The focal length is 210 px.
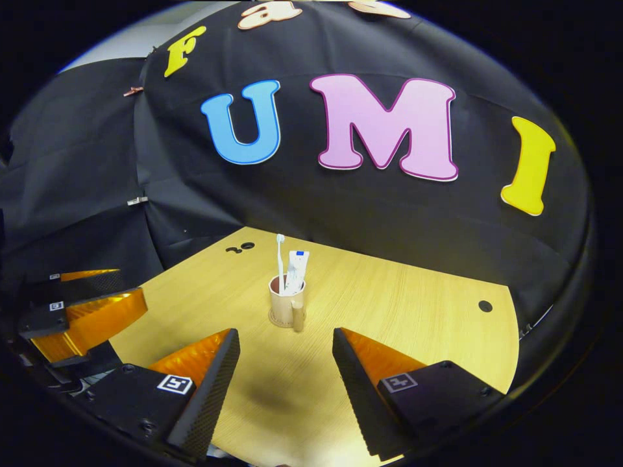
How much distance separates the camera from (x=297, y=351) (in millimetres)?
342

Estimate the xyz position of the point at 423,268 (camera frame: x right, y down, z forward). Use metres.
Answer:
(0.367, 0.122, 0.599)

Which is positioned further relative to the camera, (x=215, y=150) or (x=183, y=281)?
(x=215, y=150)

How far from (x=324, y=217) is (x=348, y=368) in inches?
23.44

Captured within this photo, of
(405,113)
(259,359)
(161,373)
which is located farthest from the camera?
(405,113)

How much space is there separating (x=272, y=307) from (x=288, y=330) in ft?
0.223

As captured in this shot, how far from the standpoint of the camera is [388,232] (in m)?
0.594

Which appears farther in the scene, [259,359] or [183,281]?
[183,281]

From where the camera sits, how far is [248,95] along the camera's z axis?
0.481 metres

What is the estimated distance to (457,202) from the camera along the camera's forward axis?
444 millimetres

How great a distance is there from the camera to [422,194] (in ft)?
1.577

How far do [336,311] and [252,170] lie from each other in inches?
22.09

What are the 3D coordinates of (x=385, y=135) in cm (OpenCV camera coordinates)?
(18.8, -26.8, 43.4)

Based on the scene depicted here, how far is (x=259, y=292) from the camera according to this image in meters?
0.518

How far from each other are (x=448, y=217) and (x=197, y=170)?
0.930 metres

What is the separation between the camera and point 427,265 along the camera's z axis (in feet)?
1.923

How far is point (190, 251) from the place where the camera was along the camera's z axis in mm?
982
